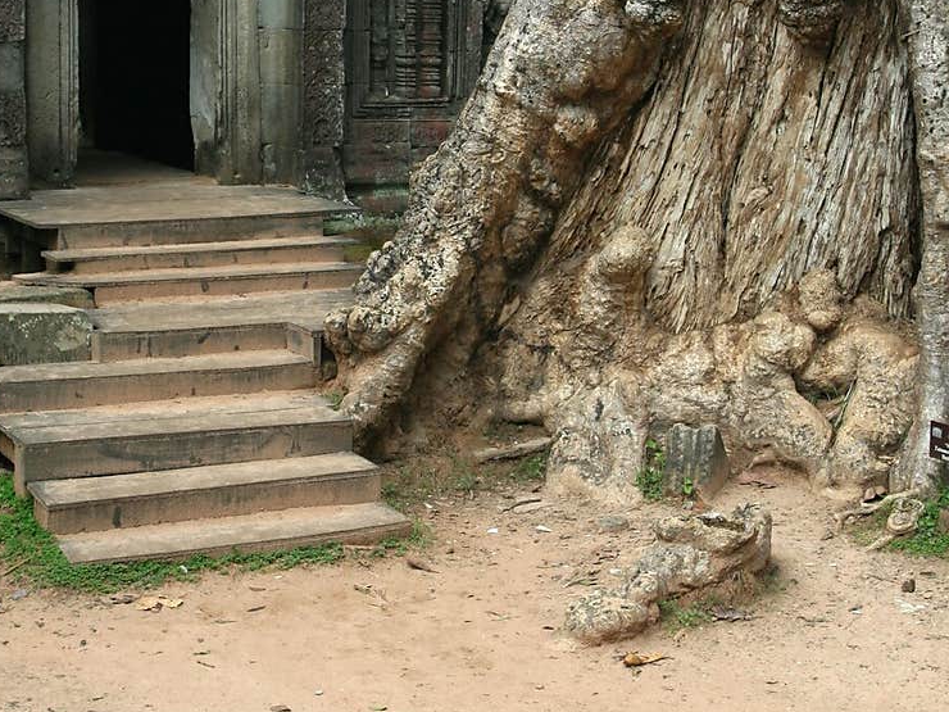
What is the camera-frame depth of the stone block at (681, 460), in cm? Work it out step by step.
Opposite edges: (644, 460), (728, 460)
True span across the line of sight ≈ 31.0 cm
Span in pixels = 728 − 644 = 84 px
Focal length ≈ 1850 px
Depth = focal length × true span / span in pixels = 1850 × 31.0 / 84 = 682.7 cm
